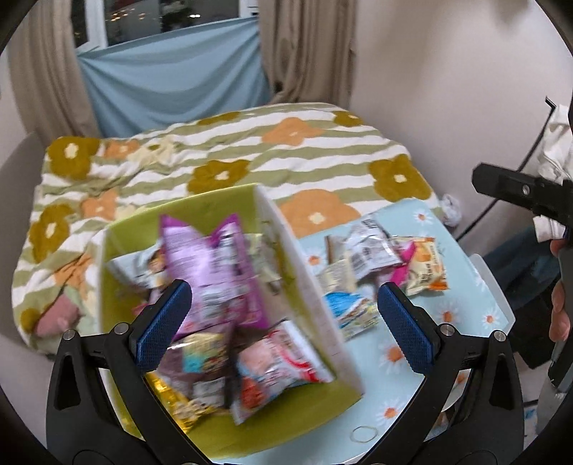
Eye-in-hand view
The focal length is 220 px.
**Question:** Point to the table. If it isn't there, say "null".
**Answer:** <455, 311>

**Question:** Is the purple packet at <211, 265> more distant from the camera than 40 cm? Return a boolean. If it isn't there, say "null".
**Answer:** false

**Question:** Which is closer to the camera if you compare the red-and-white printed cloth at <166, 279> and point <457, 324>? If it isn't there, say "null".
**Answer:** null

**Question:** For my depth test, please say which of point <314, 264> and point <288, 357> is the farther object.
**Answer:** point <314, 264>

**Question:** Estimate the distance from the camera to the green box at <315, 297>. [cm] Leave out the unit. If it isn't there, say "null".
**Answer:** 21.9

